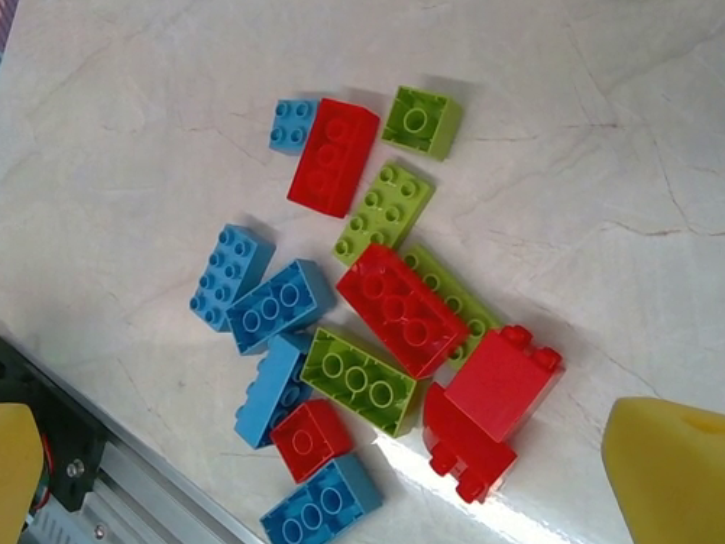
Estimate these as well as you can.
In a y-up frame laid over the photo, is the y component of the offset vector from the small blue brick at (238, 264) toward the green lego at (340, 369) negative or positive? negative
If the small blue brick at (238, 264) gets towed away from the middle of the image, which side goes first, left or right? left
